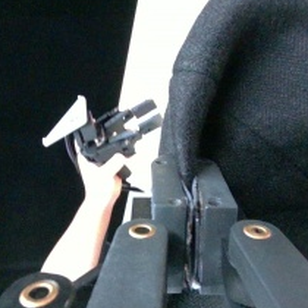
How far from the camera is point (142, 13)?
0.678 metres

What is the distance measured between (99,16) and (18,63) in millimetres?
362

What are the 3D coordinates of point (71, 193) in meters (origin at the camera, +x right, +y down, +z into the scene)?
(-0.372, 0.175, 1.427)

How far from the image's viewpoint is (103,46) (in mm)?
1305

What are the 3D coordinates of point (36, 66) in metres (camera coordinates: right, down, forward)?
(-0.448, -0.332, 1.211)

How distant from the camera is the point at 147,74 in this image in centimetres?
64.8

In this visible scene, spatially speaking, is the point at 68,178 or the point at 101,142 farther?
the point at 68,178

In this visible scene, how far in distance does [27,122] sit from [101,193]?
85.9 centimetres

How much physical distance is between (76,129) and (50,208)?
1.026 m

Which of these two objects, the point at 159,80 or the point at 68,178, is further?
the point at 68,178

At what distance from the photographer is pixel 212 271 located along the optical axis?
0.085 m

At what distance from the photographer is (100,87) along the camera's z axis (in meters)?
1.349

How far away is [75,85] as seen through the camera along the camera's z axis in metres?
1.300

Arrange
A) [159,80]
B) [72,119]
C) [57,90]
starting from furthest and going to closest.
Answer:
[57,90], [159,80], [72,119]

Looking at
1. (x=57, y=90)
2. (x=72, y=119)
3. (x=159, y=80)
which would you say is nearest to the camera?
(x=72, y=119)

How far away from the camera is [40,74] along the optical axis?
4.023ft

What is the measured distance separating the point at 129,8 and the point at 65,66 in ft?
1.181

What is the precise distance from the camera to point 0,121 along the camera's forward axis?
1.207 metres

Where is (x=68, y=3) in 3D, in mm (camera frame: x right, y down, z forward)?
(-322, -565, 1201)

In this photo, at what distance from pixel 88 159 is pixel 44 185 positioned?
94.6 cm

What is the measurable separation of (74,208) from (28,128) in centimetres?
42.5

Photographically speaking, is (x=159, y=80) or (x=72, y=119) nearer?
(x=72, y=119)

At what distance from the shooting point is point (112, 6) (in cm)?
127.6
